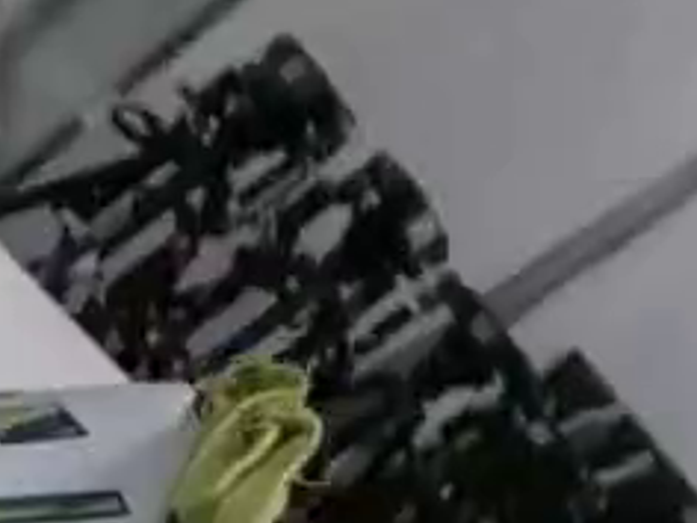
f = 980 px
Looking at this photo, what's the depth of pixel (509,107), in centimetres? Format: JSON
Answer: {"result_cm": 191}
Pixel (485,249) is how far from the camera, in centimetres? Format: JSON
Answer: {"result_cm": 205}
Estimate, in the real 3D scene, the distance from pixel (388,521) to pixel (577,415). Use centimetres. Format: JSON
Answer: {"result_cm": 60}
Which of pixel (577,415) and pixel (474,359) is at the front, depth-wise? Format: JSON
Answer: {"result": "pixel (474,359)"}
